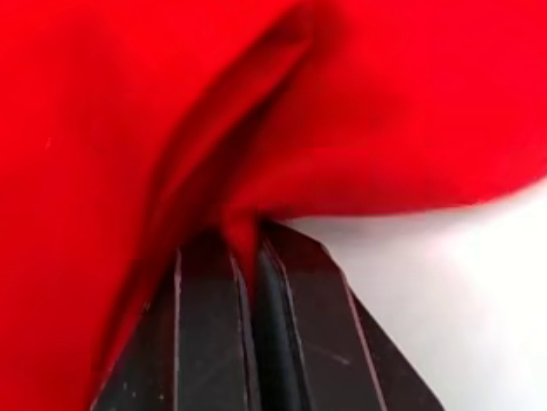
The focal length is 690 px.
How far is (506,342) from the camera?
9.2 cm

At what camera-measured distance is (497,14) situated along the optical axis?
93 millimetres

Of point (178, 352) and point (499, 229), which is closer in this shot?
point (178, 352)

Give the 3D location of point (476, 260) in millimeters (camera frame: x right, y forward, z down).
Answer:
(26, 93, 7)

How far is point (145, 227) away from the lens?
0.263 ft

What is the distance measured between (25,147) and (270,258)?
0.034 metres

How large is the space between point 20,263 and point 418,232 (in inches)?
2.00

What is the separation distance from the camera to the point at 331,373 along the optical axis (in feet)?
0.214

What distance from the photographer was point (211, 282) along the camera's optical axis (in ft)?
0.239

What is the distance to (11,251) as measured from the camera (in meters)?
0.080

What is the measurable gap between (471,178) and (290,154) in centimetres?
2.3

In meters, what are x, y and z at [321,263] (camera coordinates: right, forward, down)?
(0.005, 0.076, 0.006)

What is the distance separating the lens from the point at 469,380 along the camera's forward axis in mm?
91

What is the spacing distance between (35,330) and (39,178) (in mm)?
18

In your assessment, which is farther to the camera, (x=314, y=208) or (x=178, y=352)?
(x=314, y=208)

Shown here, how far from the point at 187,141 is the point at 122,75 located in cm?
1.2

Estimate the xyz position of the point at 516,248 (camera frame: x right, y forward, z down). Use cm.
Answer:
(3.2, 9.3, 0.6)

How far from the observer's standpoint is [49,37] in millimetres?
84

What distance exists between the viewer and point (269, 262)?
7.5 centimetres
